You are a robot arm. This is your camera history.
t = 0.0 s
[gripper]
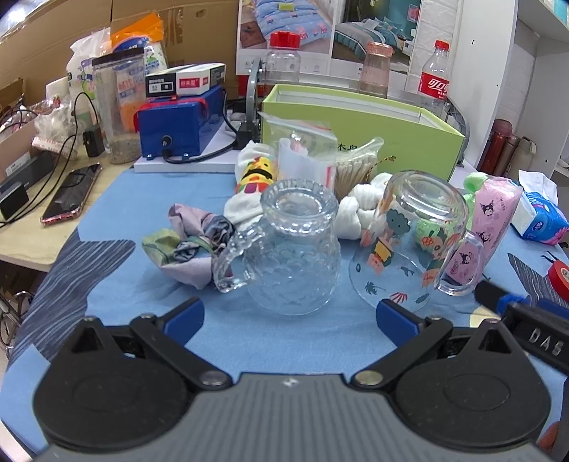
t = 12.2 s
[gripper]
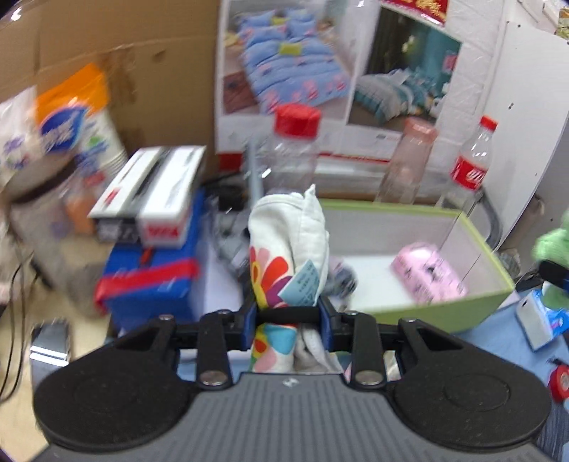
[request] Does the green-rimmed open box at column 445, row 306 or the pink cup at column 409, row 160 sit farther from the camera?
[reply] the pink cup
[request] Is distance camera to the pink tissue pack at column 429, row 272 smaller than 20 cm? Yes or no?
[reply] no
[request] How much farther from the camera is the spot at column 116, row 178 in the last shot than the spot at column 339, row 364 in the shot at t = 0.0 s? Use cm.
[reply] 8.4 cm
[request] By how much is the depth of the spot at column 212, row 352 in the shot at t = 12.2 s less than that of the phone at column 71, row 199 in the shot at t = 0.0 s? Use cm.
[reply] 21.8 cm
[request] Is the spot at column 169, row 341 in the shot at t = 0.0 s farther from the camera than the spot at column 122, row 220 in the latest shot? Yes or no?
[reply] no
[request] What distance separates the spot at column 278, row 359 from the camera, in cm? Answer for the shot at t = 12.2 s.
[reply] 12.5 cm
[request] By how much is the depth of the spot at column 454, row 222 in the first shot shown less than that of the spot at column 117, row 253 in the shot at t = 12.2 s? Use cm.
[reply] 7.3 cm
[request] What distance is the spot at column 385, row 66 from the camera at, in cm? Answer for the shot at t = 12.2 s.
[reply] 34.9 cm
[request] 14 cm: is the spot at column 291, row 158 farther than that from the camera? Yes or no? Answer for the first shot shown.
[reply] yes
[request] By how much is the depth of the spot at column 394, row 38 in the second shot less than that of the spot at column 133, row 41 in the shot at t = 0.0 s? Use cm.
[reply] 5.5 cm
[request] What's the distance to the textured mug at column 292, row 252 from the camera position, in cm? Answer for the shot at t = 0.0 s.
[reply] 17.8 cm
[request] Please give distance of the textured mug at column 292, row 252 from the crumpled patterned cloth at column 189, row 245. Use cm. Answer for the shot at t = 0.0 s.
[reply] 8.2 cm
